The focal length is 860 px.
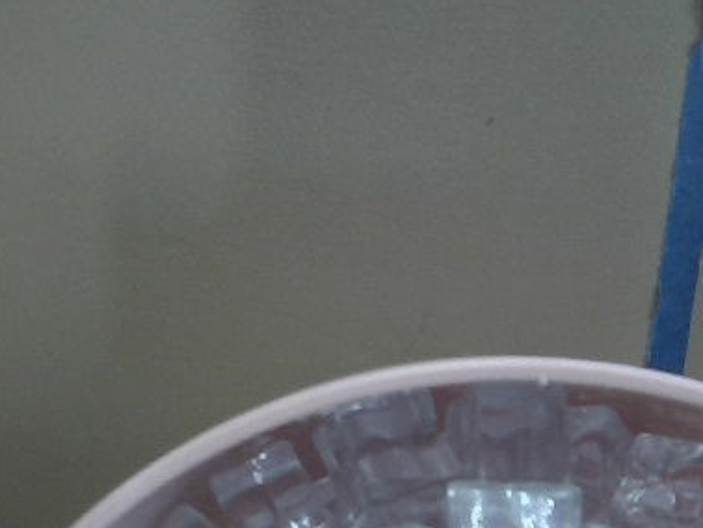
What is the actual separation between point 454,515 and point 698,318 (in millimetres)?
99

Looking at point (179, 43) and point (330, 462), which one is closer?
point (330, 462)

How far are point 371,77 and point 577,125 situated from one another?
5.4 centimetres

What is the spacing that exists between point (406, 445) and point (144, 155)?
10.5 cm

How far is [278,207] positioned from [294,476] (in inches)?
2.83

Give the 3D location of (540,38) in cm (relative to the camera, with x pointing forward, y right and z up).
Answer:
(21.9, 4.7, 5.6)

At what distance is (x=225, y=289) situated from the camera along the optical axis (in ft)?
0.739

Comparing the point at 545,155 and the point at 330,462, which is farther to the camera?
the point at 545,155

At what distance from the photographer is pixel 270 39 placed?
220 millimetres

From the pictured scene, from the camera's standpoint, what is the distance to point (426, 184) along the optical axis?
0.731 ft

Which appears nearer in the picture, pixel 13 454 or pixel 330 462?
pixel 330 462

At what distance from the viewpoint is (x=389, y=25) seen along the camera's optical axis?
8.64 inches

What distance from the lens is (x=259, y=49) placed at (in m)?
0.220

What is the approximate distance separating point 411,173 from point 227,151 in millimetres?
48

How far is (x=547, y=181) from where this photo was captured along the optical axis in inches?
8.75

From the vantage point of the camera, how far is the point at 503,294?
22.5 centimetres

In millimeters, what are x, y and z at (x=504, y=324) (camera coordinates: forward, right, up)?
(226, 40, -16)

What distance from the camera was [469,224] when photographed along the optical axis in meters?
0.223

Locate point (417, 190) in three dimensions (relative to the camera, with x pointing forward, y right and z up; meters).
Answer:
(0.223, 0.017, 0.019)

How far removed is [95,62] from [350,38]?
6.5cm

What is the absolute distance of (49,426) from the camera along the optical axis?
9.01 inches
